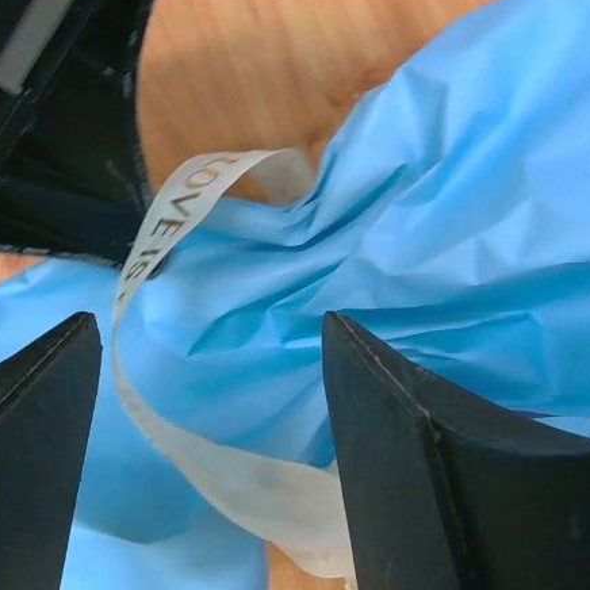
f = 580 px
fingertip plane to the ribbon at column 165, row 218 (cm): 4.2
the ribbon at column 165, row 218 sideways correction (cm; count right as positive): -0.8
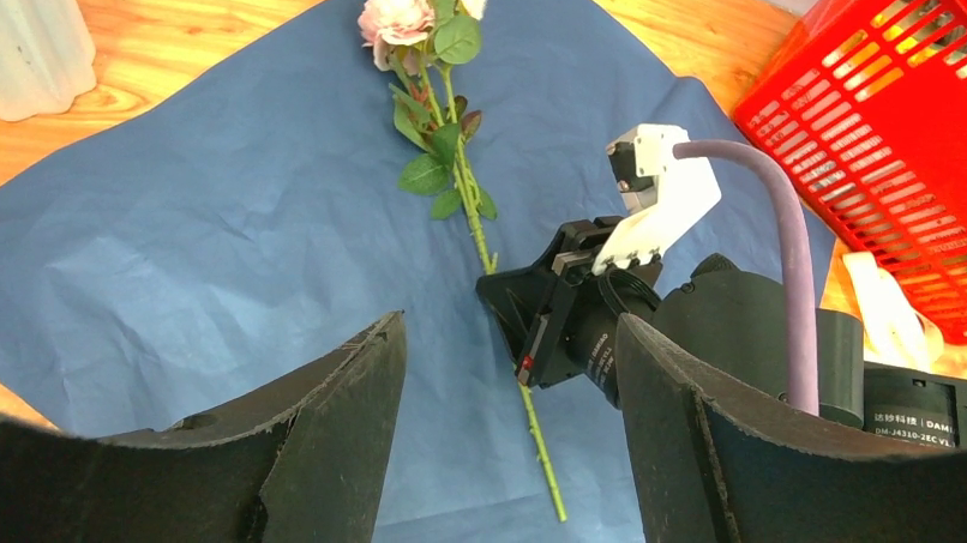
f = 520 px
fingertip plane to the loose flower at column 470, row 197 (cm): 20.1
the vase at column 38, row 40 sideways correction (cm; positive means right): -24.1
